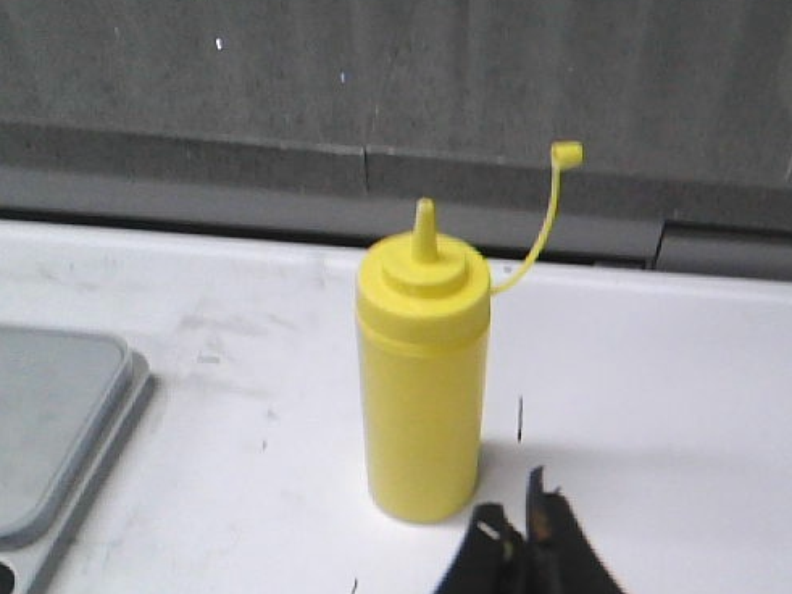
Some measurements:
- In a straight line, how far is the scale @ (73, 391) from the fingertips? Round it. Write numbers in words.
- Sixteen inches.
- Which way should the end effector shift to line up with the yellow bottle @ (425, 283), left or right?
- Left.
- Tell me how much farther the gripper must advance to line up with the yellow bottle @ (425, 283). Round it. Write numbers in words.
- Nine inches.
